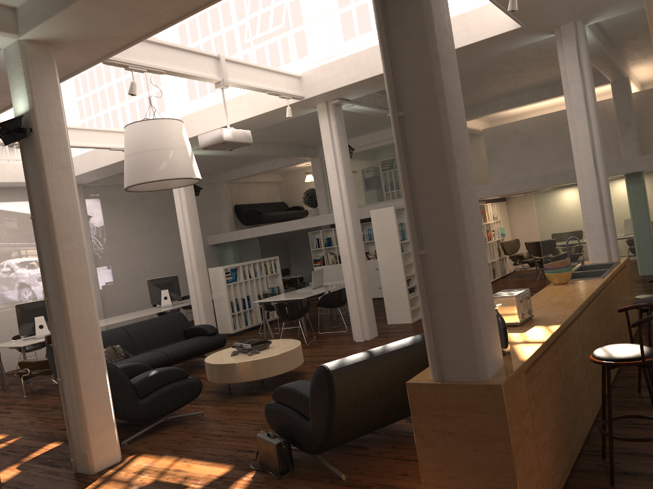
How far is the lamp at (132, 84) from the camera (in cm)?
781.3
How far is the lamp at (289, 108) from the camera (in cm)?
1073.6
